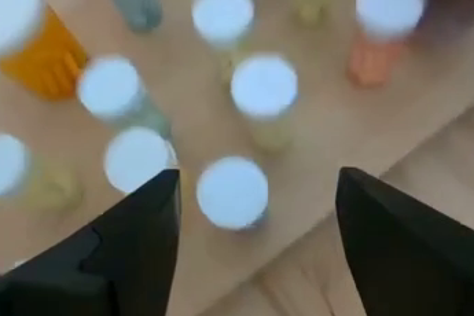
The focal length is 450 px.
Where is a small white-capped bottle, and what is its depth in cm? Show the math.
Position in the image: (223, 11)
Endpoints: (198, 33), (249, 33)
Size in pixels = 249 - 198 = 51 px
Real size ≈ 2.2 cm
Depth = focal length · real size / size in pixels = 450 · 2.2 / 51 = 19.4 cm
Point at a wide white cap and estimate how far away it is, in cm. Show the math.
Position in the image: (232, 183)
Endpoints: (232, 157), (232, 228)
Size in pixels = 228 - 157 = 71 px
Real size ≈ 2.8 cm
Depth = focal length · real size / size in pixels = 450 · 2.8 / 71 = 17.7 cm
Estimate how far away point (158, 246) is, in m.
0.082
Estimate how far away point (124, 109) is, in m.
0.184
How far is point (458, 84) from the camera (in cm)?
22.7
